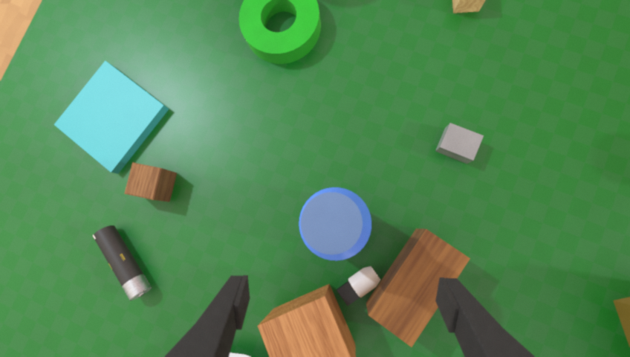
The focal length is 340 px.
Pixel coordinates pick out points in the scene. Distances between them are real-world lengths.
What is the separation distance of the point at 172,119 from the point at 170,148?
1.08 inches

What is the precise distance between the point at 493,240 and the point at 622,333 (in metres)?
0.111

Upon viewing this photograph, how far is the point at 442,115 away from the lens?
0.966ft

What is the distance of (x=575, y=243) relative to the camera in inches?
10.63

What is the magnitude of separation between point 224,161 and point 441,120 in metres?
0.193

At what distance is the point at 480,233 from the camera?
27.8 cm

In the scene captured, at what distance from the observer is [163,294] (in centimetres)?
29.9

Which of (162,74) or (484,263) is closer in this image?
(484,263)

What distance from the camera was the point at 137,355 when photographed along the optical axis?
0.294m

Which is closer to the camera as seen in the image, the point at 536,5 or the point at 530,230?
the point at 530,230

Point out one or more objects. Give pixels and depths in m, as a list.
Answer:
- plug (359, 285): 0.267 m
- block (307, 328): 0.234 m
- cube (150, 182): 0.285 m
- bottle (335, 224): 0.166 m
- battery (122, 262): 0.289 m

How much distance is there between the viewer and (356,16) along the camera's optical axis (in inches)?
12.38

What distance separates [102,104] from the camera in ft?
1.045

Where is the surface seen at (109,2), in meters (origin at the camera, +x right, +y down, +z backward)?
(-0.205, -0.175, -0.344)

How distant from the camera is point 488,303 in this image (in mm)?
271

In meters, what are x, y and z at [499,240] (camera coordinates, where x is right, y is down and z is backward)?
(0.148, 0.050, -0.276)

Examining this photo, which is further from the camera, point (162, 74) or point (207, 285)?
point (162, 74)

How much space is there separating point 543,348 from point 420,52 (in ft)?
0.842
